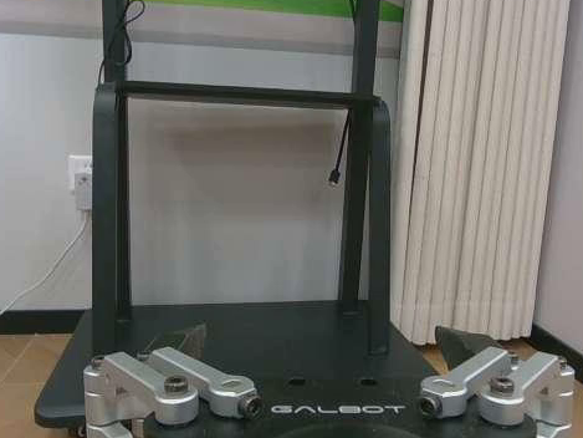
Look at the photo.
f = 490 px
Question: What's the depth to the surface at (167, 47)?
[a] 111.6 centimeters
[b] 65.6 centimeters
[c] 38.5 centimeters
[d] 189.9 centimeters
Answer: a

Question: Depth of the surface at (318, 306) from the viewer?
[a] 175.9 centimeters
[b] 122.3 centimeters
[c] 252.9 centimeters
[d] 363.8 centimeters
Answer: b

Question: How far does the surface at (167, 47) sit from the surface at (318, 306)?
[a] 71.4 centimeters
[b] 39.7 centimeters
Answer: a

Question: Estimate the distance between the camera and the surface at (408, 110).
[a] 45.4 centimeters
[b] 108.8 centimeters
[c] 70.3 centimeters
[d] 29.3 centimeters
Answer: b

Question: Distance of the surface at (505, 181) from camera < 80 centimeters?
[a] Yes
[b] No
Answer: b

